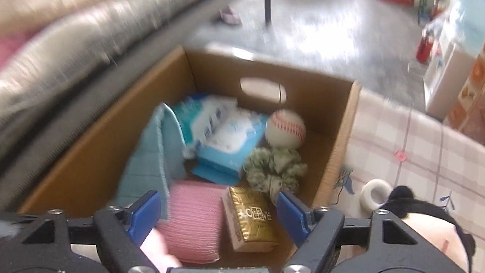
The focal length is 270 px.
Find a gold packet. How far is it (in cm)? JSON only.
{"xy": [252, 221], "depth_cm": 28.3}
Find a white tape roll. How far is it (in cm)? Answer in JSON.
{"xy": [377, 192], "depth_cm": 30.5}
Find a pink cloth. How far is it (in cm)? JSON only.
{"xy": [193, 221], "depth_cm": 29.5}
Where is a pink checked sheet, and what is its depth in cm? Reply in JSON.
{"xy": [436, 146], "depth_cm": 33.9}
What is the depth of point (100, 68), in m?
0.682
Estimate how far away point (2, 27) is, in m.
0.475
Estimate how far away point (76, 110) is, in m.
0.674
